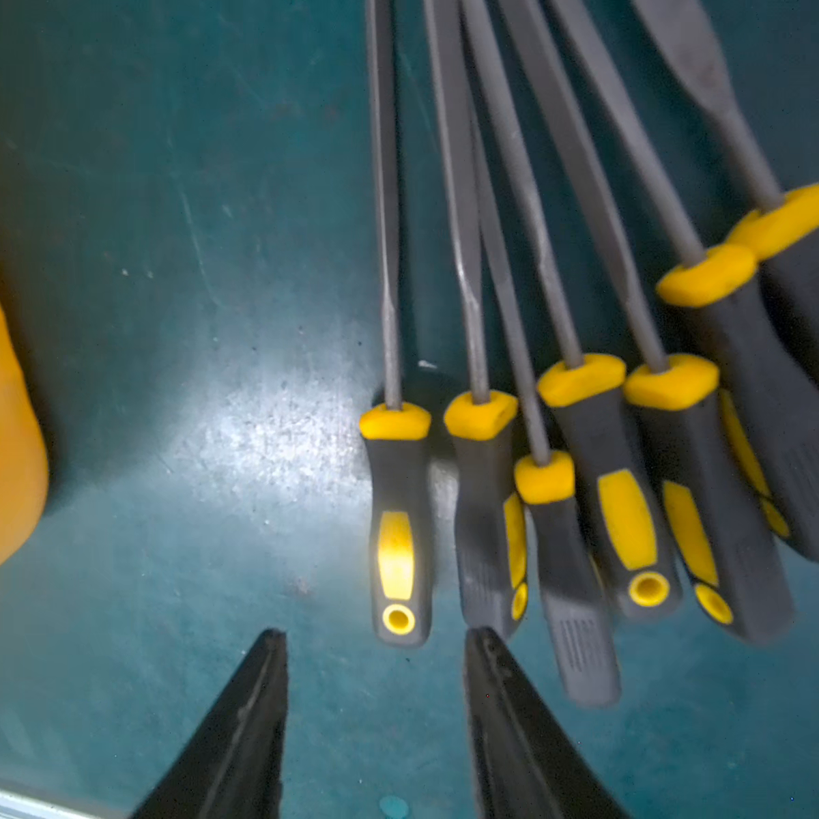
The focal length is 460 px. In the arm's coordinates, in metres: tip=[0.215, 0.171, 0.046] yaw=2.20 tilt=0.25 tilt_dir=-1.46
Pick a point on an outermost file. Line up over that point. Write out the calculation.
Outermost file: at (394, 525)
Spot straight below the gripper: (375, 589)
Error right in the image ≈ 0.004 m
Error up in the image ≈ 0.016 m
Image right, in the arm's axes = (cos(yaw), sin(yaw)) = (cos(2.20), sin(2.20)) = (-0.589, 0.808)
Image up, in the arm's axes = (-sin(yaw), cos(yaw)) = (-0.808, -0.589)
Move = error right * image right + error up * image up = 0.004 * (-0.589, 0.808) + 0.016 * (-0.808, -0.589) = (-0.015, -0.006) m
Target = tip + move = (0.215, 0.171) + (-0.015, -0.006) = (0.200, 0.165) m
Distance to move = sqrt((-0.015)^2 + (-0.006)^2) = 0.016 m
Lined up before moving (within 0.02 m)? 0.016 < 0.02, so yes
